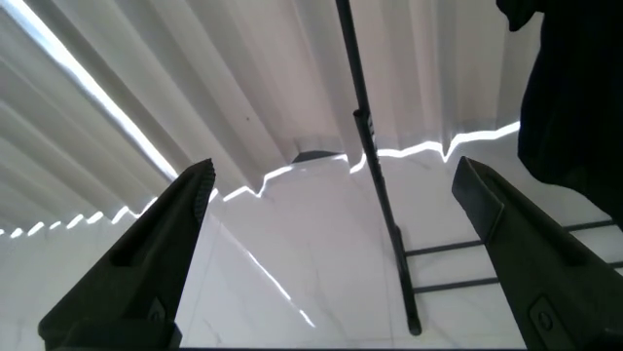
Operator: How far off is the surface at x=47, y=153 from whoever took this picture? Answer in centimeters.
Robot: Roughly 156.4 cm from the viewpoint.
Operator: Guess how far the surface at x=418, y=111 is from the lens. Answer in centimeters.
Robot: I'd say 150.8 cm.
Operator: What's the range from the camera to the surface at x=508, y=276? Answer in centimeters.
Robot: 16.2 cm, roughly.
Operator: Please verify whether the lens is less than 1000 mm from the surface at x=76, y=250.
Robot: no
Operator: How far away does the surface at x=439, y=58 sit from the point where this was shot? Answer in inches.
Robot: Its depth is about 50.1 in.
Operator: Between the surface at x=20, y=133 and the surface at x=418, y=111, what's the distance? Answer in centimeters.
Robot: They're about 187.5 cm apart.
